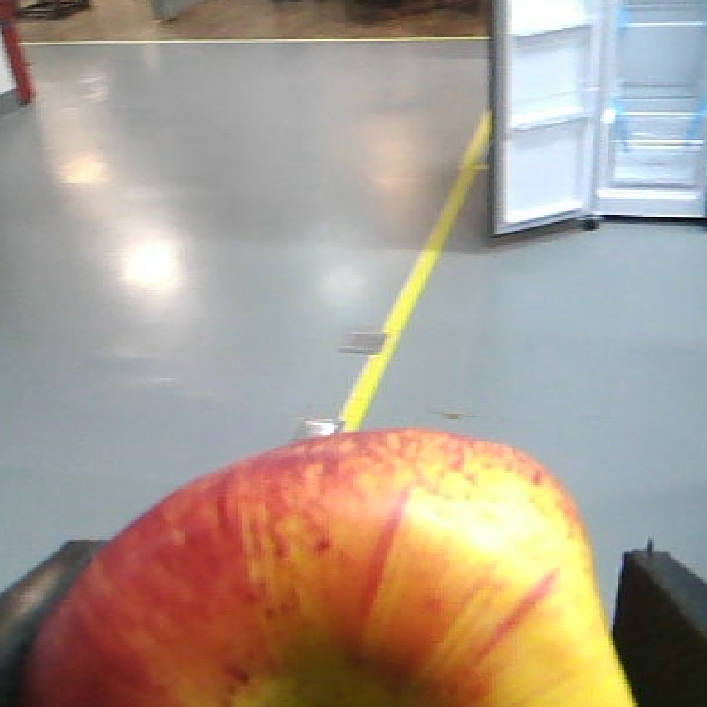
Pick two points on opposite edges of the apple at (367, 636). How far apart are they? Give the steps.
Physical size ≈ 6.0 cm
Edge pixels: (38, 636), (608, 636)
Apparent size = 608 - 38 = 570 px
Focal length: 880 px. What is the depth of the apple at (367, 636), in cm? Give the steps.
Distance = focal length · physical size / apparent size = 880 · 6.0 / 570 = 9.3 cm
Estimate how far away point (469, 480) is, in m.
0.094
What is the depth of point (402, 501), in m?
0.090
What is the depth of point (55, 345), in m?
2.599
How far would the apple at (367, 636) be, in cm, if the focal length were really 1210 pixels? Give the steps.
Distance = focal length · physical size / apparent size = 1210 · 6.0 / 570 = 12.7 cm
